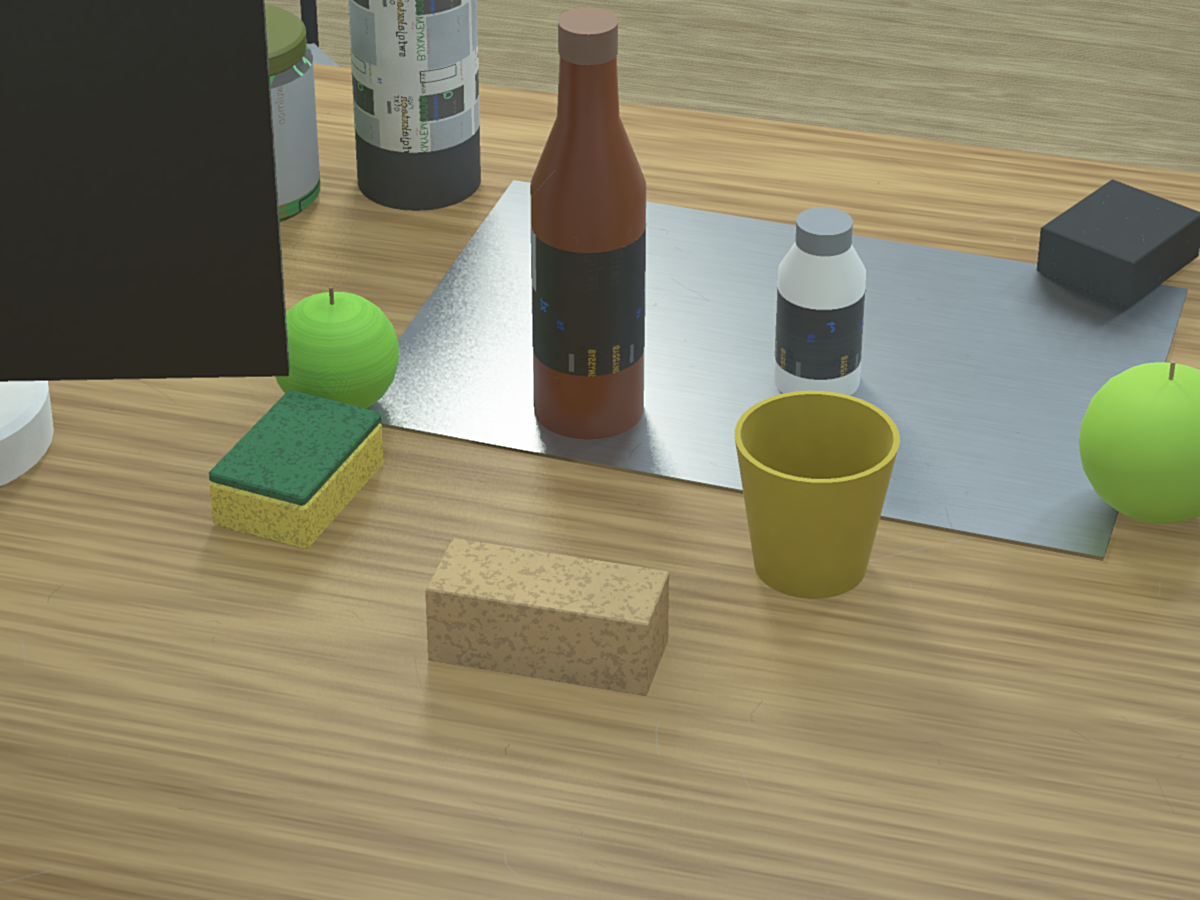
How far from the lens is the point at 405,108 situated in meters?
1.75

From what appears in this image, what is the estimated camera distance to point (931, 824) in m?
1.33

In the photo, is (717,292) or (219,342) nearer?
(219,342)

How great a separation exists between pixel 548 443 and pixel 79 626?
0.905 feet

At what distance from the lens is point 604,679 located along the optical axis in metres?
1.41

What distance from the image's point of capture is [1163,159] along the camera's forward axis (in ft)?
11.61

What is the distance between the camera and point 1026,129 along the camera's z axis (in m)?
3.60

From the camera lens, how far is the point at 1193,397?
147.7cm

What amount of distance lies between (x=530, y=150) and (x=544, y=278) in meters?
0.33

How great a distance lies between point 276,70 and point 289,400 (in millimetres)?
256

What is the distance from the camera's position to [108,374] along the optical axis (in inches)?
54.08

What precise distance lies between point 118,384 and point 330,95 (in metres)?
0.36

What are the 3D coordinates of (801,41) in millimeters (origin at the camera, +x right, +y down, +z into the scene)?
(258, -523, 3799)

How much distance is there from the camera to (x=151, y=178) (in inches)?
51.84

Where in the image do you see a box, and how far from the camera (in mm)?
[548,616], 1392 mm

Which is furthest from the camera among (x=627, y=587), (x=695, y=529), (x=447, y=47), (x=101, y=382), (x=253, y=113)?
(x=447, y=47)

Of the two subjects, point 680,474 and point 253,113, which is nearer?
point 253,113

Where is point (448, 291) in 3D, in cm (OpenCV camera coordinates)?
(-8.7, -9.1, 170.7)
